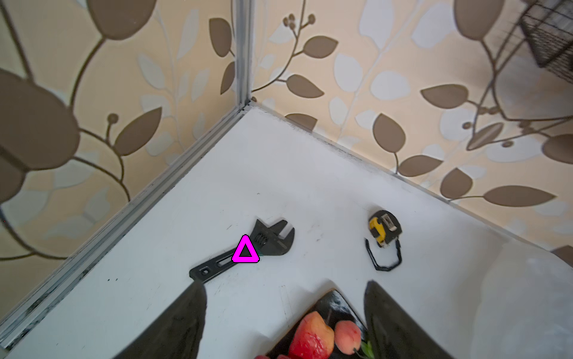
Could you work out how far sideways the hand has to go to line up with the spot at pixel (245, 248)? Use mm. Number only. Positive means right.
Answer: -72
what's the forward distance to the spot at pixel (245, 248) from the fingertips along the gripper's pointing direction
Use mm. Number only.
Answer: 216
